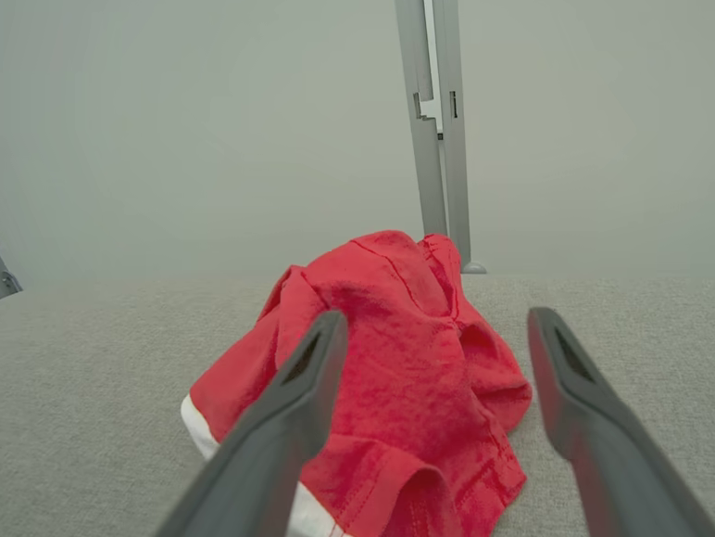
the depth at the point at 511,483? No need to be exact. 8 inches
the depth at the point at 42,120? No need to be exact. 36 inches
the depth at the point at 198,362? No need to be exact. 14 inches
the depth at the point at 43,509? No need to be exact. 10 inches
the depth at the point at 580,430? No need to be exact. 3 inches
the depth at the point at 142,302? No need to be exact. 19 inches
